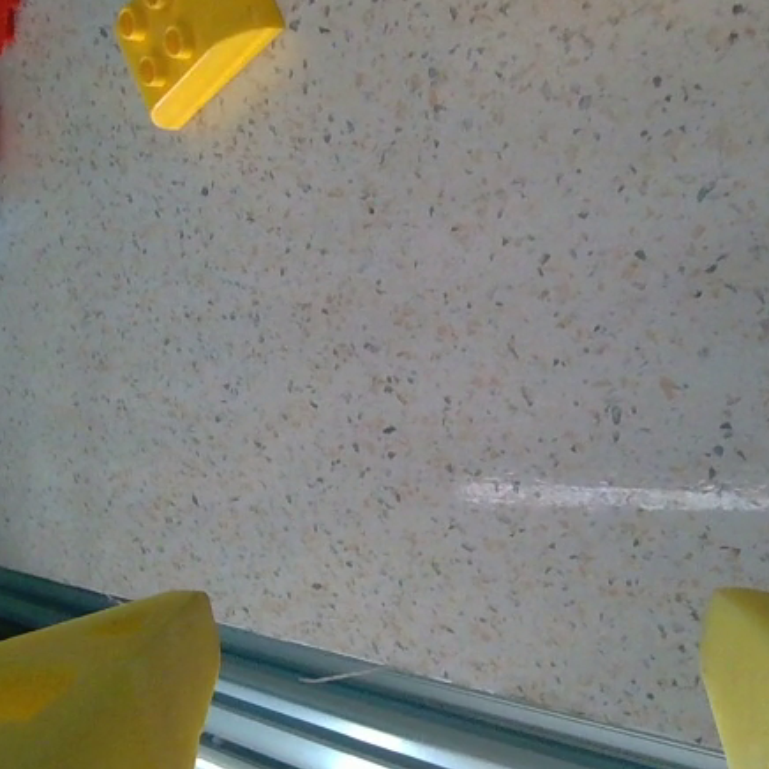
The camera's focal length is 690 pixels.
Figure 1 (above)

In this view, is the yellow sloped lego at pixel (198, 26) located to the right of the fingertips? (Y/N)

N

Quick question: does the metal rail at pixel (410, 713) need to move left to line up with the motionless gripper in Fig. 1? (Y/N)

N

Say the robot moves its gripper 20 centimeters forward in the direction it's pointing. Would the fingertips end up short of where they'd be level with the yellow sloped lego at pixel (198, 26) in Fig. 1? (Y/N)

N

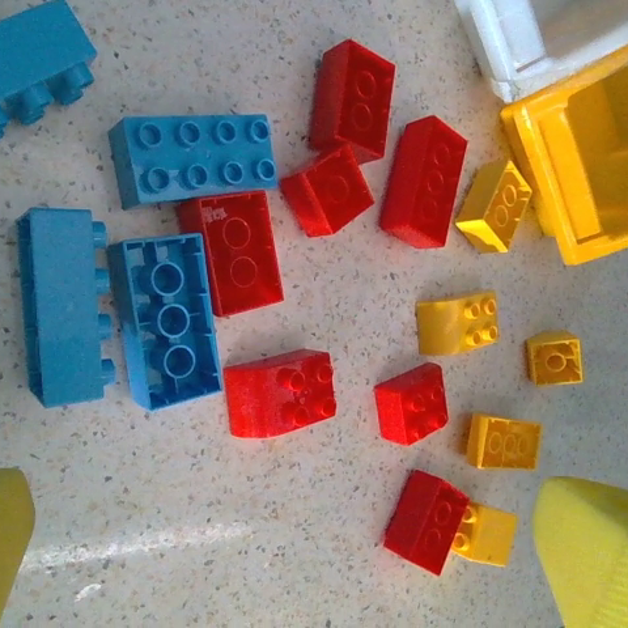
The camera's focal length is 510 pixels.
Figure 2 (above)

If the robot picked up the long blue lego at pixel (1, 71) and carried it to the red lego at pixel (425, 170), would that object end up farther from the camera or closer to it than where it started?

farther

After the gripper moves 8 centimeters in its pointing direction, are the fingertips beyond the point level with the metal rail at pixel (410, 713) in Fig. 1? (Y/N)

N

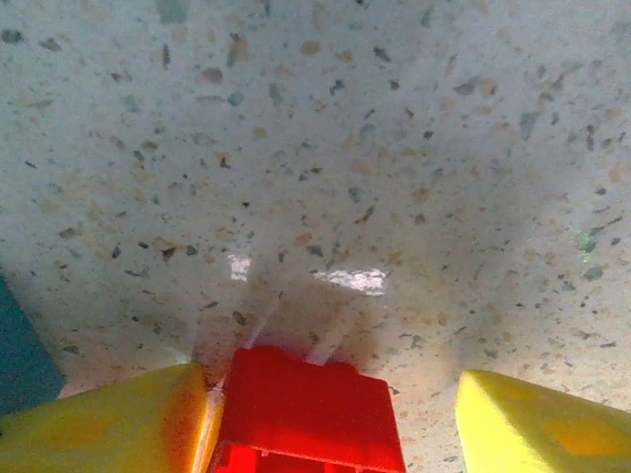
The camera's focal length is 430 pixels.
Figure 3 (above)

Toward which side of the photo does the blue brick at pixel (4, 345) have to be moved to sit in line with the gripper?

right

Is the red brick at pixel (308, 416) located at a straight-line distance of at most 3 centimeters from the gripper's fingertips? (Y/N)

Y

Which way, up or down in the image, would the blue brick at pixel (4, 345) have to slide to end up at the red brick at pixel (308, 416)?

down

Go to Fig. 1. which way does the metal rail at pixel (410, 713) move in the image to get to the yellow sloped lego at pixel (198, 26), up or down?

up

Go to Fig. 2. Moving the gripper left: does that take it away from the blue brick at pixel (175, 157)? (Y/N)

N

